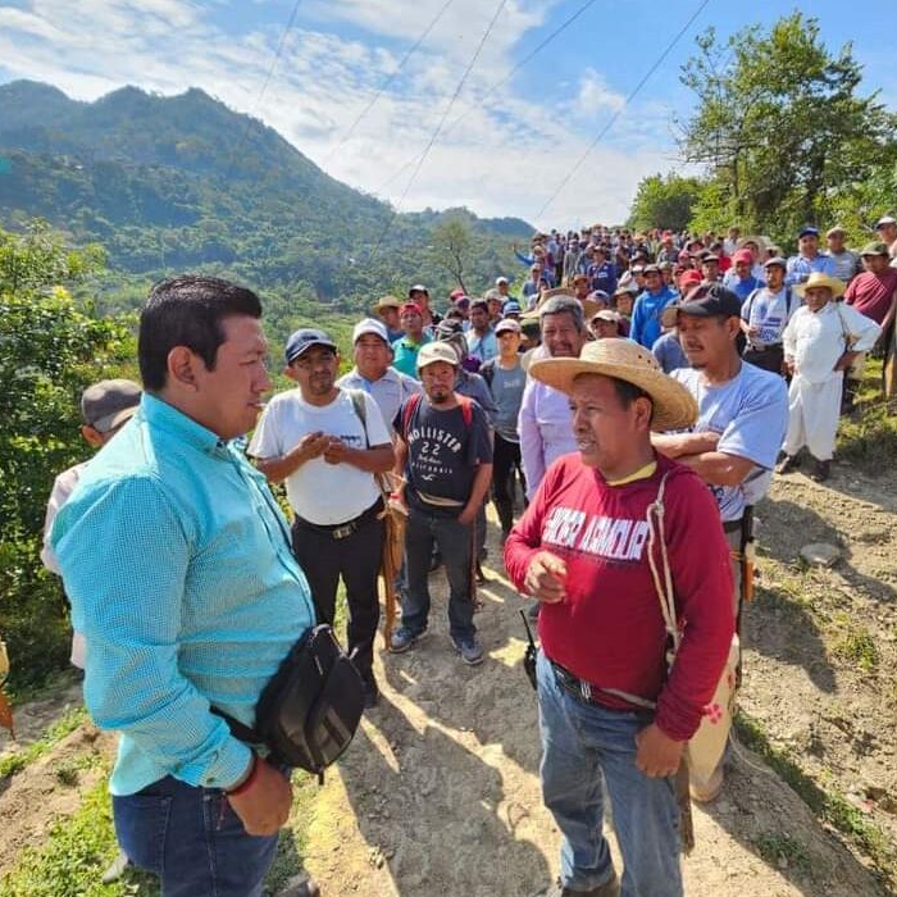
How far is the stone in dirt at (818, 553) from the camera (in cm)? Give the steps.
Opposite edges: (800, 551), (841, 557)
True size: about 34.0 cm
Size in the image = sqrt((841 - 800)^2 + (557 - 551)^2) = 41 px
Focal length: about 600 px
Depth = focal length * true size / size in the image = 600 * 34.0 / 41 = 497.6 cm
